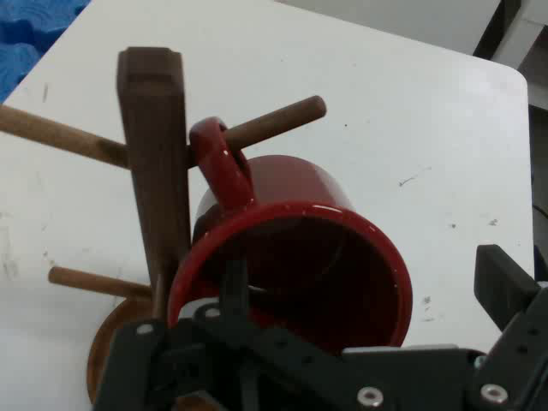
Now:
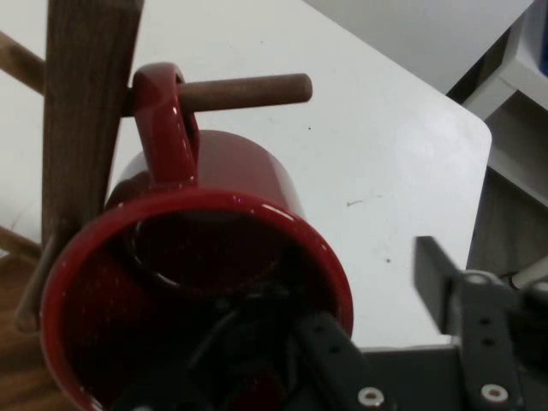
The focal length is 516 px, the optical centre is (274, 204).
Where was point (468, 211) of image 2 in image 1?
[521, 159]
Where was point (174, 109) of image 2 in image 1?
[225, 151]
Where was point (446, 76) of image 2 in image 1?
[469, 34]
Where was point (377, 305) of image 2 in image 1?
[453, 269]
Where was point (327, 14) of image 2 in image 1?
[336, 12]
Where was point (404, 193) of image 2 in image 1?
[452, 160]
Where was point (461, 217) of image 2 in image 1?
[516, 167]
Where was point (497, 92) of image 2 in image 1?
[525, 34]
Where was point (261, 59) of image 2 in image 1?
[286, 76]
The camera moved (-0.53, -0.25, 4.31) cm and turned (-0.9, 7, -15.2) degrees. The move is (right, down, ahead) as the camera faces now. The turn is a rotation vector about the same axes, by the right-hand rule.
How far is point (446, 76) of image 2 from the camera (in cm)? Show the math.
In image 1: (469, 34)
Lens distortion: small
With the camera's turn undone = (469, 34) rotated by (0.9, -7, 15.2) degrees = (438, 79)
Parallax in x = 438 - 446 = -8 px, too small to triangulate
Depth ≈ 112.4 cm
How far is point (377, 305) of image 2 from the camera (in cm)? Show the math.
In image 1: (453, 269)
Lens distortion: small
With the camera's turn undone = (453, 269) rotated by (0.9, -7, 15.2) degrees = (364, 294)
Parallax in x = 364 - 377 = -13 px
Pixels from centre = 364 - 274 = 90 px
Depth = (focal length * move right - pixels from centre * move ahead) / parallax = (516 * (-0.53) - 90 * 4.31) / (-13) = (-273.48 - 387.9) / (-13) = -661.38 / (-13) = 50.9 cm
